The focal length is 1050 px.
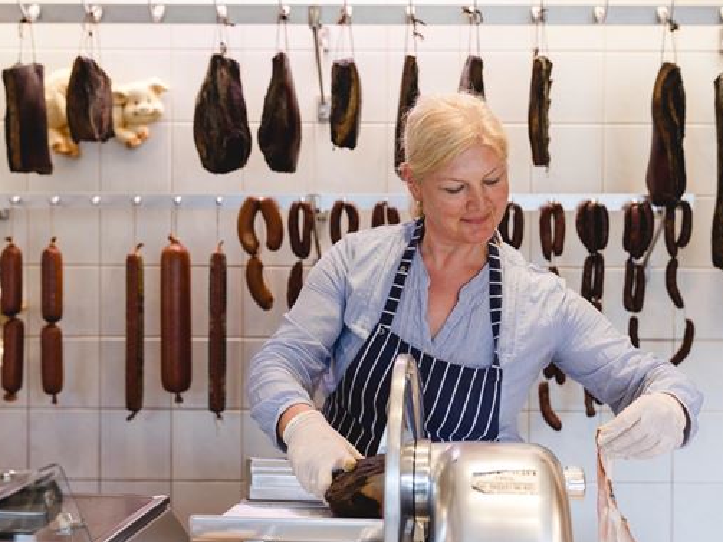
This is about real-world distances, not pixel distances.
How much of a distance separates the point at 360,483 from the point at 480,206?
1.14m

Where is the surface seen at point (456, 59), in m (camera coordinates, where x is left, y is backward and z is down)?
(-0.37, -4.07, -0.82)

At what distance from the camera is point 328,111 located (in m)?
4.04

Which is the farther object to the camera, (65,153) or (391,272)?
(65,153)

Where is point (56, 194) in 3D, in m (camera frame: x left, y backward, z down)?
(1.08, -3.73, -0.27)

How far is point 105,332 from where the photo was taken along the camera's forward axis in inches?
162

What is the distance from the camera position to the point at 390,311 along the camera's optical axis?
271 centimetres

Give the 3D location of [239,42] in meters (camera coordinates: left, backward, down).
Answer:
(0.47, -4.07, -0.88)

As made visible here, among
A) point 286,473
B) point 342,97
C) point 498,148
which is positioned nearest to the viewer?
point 286,473

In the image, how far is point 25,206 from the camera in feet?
12.3

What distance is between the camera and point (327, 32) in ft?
13.3

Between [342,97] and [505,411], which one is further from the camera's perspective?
[342,97]

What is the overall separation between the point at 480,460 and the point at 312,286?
58.4 inches

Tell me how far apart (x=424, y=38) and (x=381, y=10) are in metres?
0.53

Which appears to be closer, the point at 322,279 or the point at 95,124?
the point at 322,279

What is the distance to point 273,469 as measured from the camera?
6.16 feet

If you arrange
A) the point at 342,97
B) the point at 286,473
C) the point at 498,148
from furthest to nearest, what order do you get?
the point at 342,97, the point at 498,148, the point at 286,473

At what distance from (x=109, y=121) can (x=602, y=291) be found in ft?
6.10

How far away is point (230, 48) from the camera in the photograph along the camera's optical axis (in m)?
4.07

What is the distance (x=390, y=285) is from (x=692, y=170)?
1.83 metres

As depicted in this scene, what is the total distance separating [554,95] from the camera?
4.08m

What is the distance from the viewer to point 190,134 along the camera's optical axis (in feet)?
13.4

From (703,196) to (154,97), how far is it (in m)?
2.13
